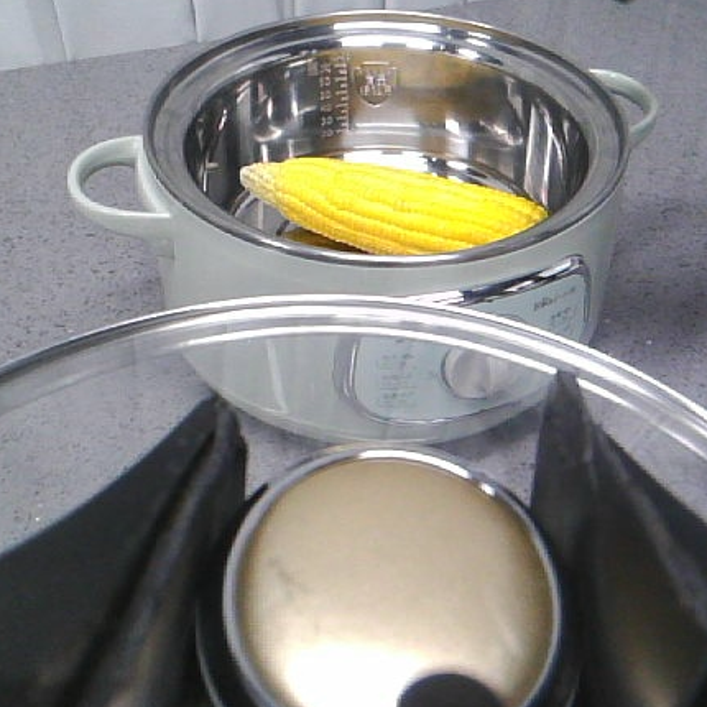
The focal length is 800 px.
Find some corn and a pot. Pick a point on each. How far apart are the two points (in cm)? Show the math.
Corn: at (378, 209), depth ≈ 41.8 cm
Pot: at (418, 91), depth ≈ 49.5 cm
Gap across the image ≈ 8.2 cm
Depth gap = 49.5 − 41.8 = 7.7 cm
Straight-line distance = √(gap across the image² + depth gap²) = √(8.2² + 7.7²) = 11.2 cm
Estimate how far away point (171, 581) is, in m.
0.085
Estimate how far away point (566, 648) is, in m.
0.090
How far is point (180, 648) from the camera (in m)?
0.085
